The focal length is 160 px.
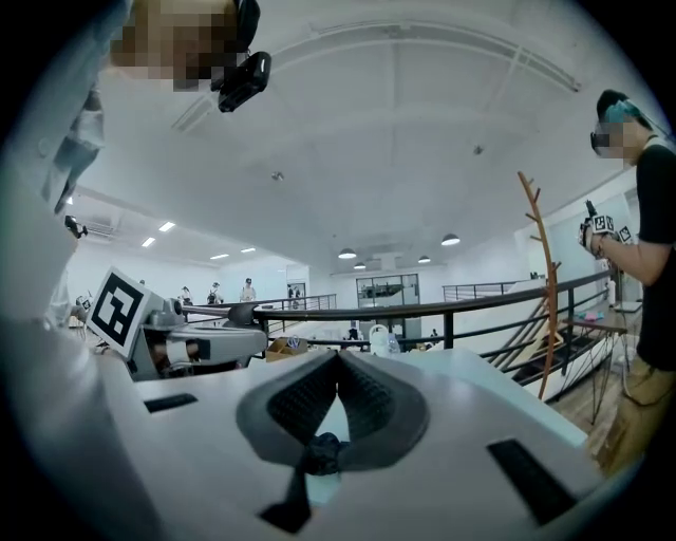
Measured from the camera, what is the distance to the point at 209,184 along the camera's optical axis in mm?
2031

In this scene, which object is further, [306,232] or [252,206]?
[306,232]

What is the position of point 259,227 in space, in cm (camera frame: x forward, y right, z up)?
(319.6, -178.4, 91.2)

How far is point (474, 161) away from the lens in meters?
2.337

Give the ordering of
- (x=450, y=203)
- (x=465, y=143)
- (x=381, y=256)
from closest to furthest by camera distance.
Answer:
(x=465, y=143), (x=450, y=203), (x=381, y=256)

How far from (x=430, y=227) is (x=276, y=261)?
5.869 m

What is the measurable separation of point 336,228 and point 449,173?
3.557 meters

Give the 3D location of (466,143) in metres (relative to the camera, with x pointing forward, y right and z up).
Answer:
(1.995, 2.292, 2.314)

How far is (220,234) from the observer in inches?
94.10

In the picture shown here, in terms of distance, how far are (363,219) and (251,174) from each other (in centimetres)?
327.2

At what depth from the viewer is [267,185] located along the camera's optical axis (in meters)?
3.058

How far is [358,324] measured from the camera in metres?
7.867

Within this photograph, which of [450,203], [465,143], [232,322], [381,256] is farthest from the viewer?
[381,256]

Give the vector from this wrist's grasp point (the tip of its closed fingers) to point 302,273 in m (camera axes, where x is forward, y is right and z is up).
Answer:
(5.554, -1.384, -0.081)

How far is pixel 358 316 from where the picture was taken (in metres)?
1.034

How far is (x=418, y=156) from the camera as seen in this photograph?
253.9 centimetres

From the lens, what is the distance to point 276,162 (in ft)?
8.178

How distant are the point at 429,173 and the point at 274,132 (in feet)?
10.352

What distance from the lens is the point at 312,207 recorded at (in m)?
4.033

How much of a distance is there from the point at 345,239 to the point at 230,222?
395.5cm

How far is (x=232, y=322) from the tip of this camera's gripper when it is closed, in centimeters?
139.0

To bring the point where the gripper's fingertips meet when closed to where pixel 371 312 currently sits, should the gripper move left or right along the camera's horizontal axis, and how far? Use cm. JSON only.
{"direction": "right", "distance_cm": 20.7}

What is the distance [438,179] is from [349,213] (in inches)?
99.05

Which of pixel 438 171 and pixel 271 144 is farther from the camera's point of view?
pixel 438 171

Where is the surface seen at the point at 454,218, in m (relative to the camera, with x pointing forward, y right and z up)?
(4.551, 3.811, 1.722)

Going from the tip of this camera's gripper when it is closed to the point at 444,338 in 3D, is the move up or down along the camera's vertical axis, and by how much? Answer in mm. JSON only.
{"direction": "down", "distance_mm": 399}

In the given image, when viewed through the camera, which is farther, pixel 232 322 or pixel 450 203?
pixel 450 203
